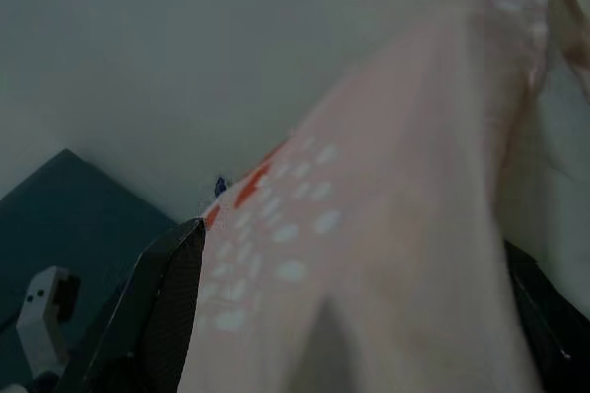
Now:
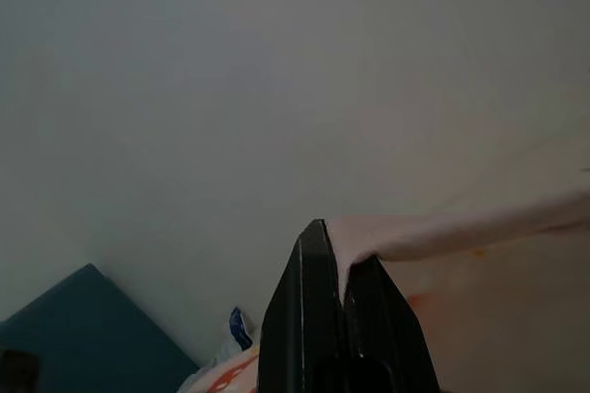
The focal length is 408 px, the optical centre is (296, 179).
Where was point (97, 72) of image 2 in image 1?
out of view
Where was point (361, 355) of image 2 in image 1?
on the gripper
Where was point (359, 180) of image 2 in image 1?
[324, 19]
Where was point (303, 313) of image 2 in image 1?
on the gripper
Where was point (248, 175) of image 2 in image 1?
[206, 28]
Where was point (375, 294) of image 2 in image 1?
on the gripper
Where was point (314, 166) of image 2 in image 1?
[275, 9]
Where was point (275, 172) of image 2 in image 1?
[233, 21]
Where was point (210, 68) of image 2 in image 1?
out of view
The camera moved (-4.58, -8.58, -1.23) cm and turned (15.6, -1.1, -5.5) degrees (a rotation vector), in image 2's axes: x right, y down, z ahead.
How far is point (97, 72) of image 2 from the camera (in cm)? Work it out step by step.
In image 1: out of view, so can't triangulate
Estimated depth ≈ 96.6 cm
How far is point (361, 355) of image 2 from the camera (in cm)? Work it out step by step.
In image 1: it moves with the camera, so can't triangulate
Estimated depth ≈ 6.5 cm
